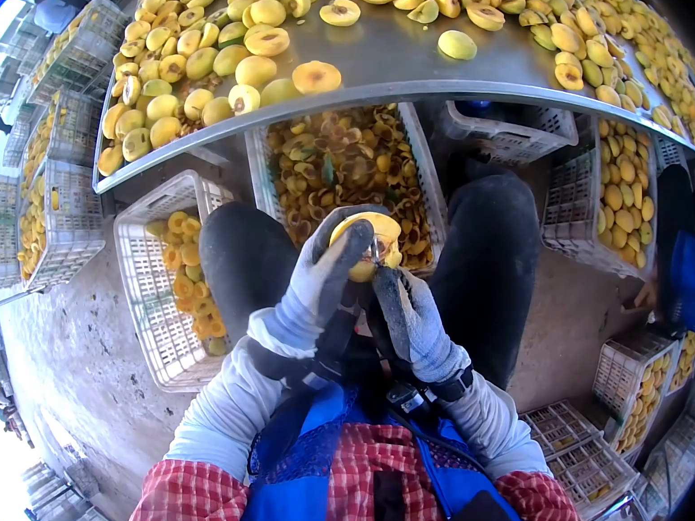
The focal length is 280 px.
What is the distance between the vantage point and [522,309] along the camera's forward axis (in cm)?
30.0

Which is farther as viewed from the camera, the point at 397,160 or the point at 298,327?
the point at 397,160

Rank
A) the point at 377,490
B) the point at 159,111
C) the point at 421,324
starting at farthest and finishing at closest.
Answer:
the point at 159,111 > the point at 421,324 > the point at 377,490

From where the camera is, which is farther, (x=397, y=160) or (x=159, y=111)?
(x=397, y=160)

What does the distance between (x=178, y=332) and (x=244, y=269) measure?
1.902 ft

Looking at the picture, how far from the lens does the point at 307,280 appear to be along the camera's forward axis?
240 mm

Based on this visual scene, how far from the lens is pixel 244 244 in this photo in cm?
38.5

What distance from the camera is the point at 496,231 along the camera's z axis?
0.949 feet

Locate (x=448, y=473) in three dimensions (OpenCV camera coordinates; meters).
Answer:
(0.092, 0.183, 0.173)

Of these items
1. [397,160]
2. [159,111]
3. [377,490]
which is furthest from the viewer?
[397,160]

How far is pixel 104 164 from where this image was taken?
0.36 meters

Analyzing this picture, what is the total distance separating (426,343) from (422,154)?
37.9 centimetres

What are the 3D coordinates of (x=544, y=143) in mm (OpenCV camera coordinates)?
(500, -294, 512)

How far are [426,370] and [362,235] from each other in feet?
0.50

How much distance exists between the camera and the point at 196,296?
2.493 feet

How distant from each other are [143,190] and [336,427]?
114.4cm

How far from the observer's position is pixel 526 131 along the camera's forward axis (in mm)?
469

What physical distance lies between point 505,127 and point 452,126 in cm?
12.4

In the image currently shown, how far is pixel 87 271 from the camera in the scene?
924 mm

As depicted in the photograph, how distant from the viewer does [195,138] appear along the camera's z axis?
35.4 centimetres

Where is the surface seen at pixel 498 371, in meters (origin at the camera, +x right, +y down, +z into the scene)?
(0.206, 0.147, 0.307)

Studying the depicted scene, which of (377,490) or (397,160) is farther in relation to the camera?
(397,160)

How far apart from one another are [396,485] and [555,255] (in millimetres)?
854
